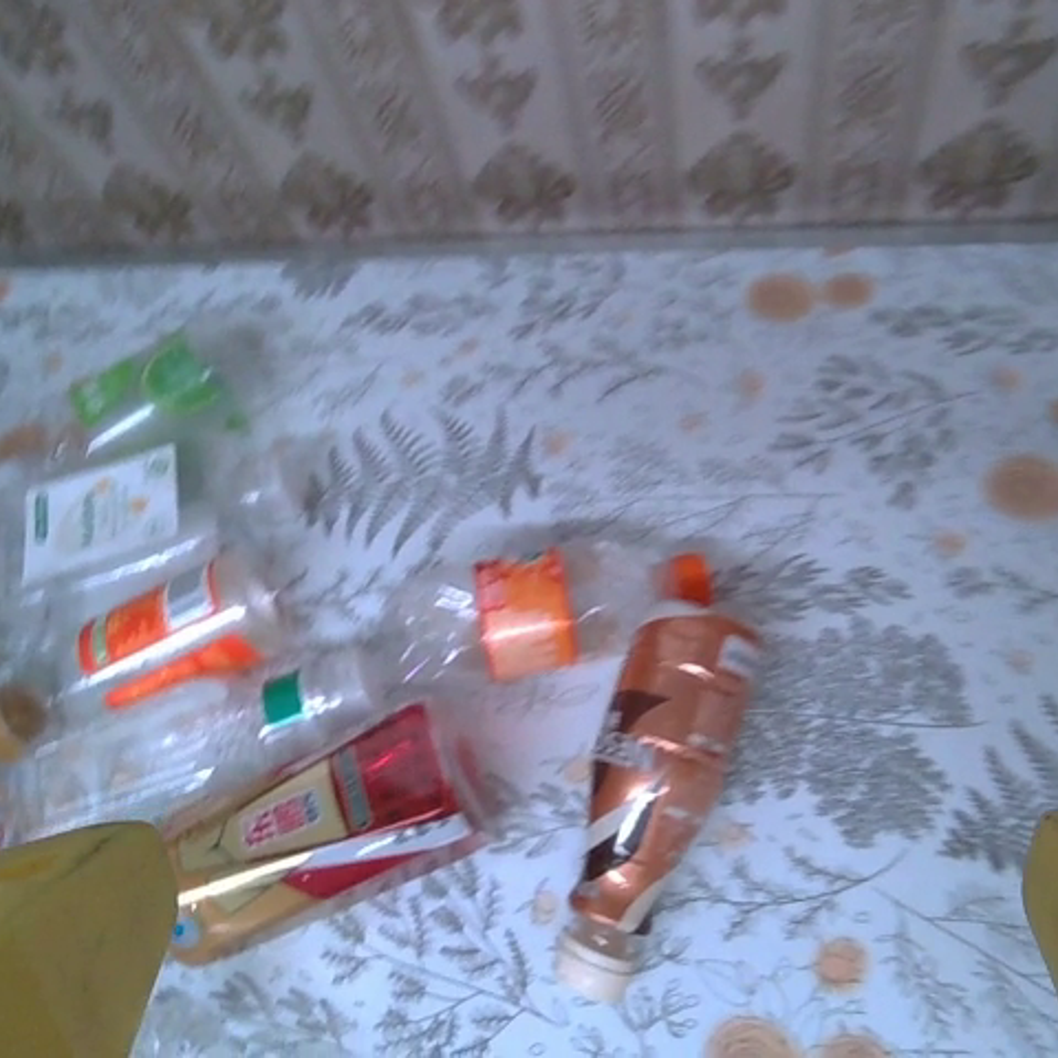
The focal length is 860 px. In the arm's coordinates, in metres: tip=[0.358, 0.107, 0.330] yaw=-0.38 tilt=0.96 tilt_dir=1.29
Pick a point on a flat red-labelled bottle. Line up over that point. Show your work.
Flat red-labelled bottle: at (329, 827)
Where the gripper would land: (708, 968)
Gap right in the image ~ -0.147 m
Gap up in the image ~ 0.053 m
Image right, in the arm's axes = (cos(yaw), sin(yaw)) = (cos(-0.38), sin(-0.38)) = (0.929, -0.371)
Image up, in the arm's axes = (-sin(yaw), cos(yaw)) = (0.371, 0.929)
Move = gap right * image right + gap up * image up = -0.147 * (0.929, -0.371) + 0.053 * (0.371, 0.929) = (-0.117, 0.104) m
Goal = tip + move = (0.358, 0.107) + (-0.117, 0.104) = (0.241, 0.211) m
Length of the move = sqrt((-0.117)**2 + 0.104**2) = 0.157 m
Lined up already (within 0.02 m)? 0.157 >= 0.02, so no
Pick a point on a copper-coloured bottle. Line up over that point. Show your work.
Copper-coloured bottle: at (660, 772)
Where the gripper would land: (708, 968)
Gap right in the image ~ -0.012 m
Gap up in the image ~ 0.070 m
Image right, in the arm's axes = (cos(yaw), sin(yaw)) = (cos(-0.38), sin(-0.38)) = (0.929, -0.371)
Image up, in the arm's axes = (-sin(yaw), cos(yaw)) = (0.371, 0.929)
Move = gap right * image right + gap up * image up = -0.012 * (0.929, -0.371) + 0.070 * (0.371, 0.929) = (0.015, 0.069) m
Goal = tip + move = (0.358, 0.107) + (0.015, 0.069) = (0.373, 0.176) m
Length of the move = sqrt(0.015**2 + 0.069**2) = 0.071 m
Lined up already (within 0.02 m)? 0.071 >= 0.02, so no
